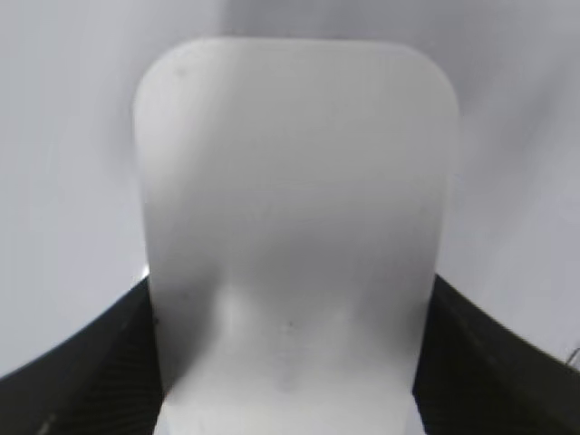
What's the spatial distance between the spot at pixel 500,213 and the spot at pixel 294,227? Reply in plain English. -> The distance is about 134 mm.
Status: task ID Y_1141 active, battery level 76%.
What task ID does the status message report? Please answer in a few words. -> Task ID Y_1141
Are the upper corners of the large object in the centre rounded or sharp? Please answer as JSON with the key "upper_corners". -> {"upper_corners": "rounded"}
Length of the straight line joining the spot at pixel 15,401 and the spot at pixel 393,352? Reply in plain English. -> Roughly 77 mm.
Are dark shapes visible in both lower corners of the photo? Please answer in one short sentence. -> Yes, dark shapes are visible in both lower corners.
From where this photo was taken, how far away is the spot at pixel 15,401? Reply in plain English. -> Roughly 64 mm from the viewpoint.
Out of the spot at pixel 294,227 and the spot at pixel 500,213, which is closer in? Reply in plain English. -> That would be the spot at pixel 294,227.
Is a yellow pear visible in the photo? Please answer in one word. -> No
